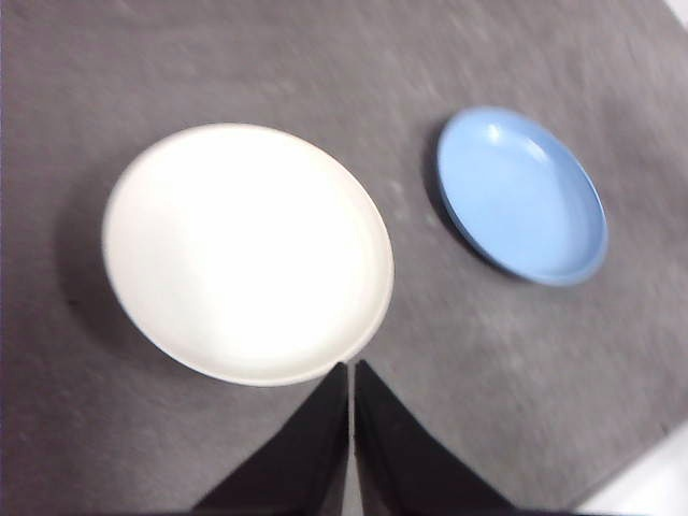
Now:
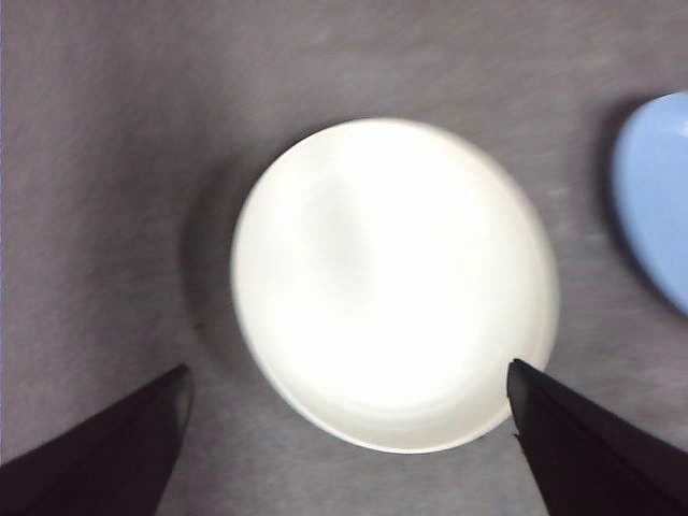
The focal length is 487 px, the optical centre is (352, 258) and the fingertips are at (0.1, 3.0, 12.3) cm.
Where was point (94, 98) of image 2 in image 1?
out of view
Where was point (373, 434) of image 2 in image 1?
[248, 372]
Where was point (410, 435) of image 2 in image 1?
[281, 370]
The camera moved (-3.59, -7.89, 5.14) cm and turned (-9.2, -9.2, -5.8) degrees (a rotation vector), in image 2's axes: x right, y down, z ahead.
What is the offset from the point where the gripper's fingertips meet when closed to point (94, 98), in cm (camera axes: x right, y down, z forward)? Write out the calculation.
Same point in image 1: out of view, so can't triangulate
Depth by eye ~ 29.6 cm
Right of the camera = (x - centre x) * depth / focal length = (94 - 352) * 29.6 / 487 = -15.7 cm
Down from the camera = (y - centre y) * depth / focal length = (98 - 258) * 29.6 / 487 = -9.7 cm
From the fingertips = (right, down, depth) - fingertips = (-15.7, -9.7, 29.6) - (0.1, 3.0, 12.3) = (-15.8, -12.7, 17.3) cm
Between the fingers? no
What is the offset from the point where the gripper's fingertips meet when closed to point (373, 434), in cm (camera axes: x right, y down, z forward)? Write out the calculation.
Same point in image 1: (248, 372)
Lens distortion: small
With the camera's turn undone = (248, 372) rotated by (9.2, 9.2, 5.8) degrees = (323, 284)
Disparity in y = 284 - 434 = -150 px
Pixels from centre = 284 - 258 = 26 px
Depth = (focal length * move down - pixels from centre * move ahead) / disparity = (487 * (-7.89) - 26 * 5.14) / (-150) = (-3842.43 - 133.64) / (-150) = -3976.07 / (-150) = 26.5 cm
Right of the camera = (x - centre x) * depth / focal length = (373 - 352) * 26.5 / 487 = 1.1 cm
Down from the camera = (y - centre y) * depth / focal length = (434 - 258) * 26.5 / 487 = 9.6 cm
From the fingertips = (right, down, depth) - fingertips = (1.1, 9.6, 26.5) - (0.1, 3.0, 12.3) = (1.0, 6.6, 14.2) cm
Between the fingers? no
